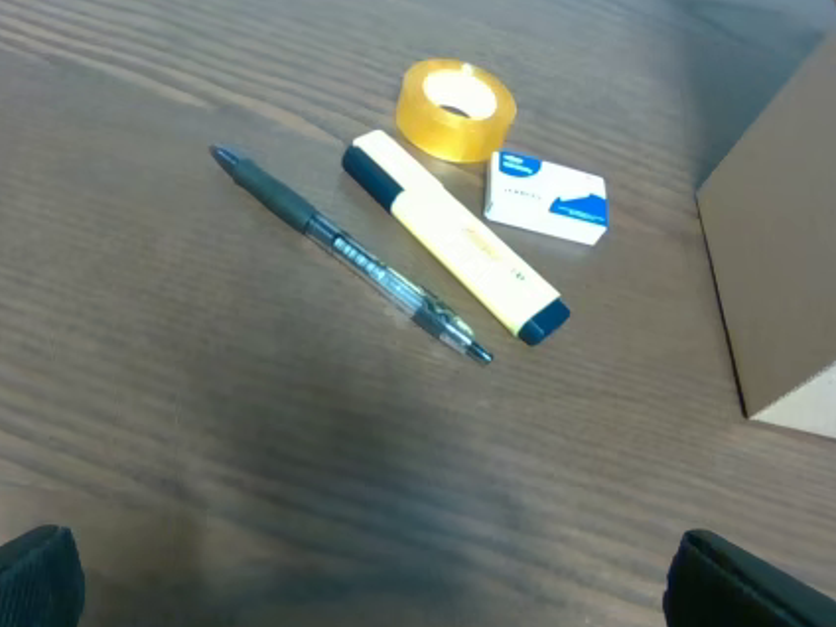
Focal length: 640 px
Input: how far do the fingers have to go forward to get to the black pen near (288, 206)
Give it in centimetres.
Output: 18.1 centimetres
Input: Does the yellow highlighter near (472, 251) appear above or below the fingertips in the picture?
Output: above
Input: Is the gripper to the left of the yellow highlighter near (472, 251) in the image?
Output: yes
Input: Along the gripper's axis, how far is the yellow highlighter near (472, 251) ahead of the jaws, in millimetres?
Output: 174 millimetres
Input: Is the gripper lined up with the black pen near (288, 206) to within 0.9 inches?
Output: no
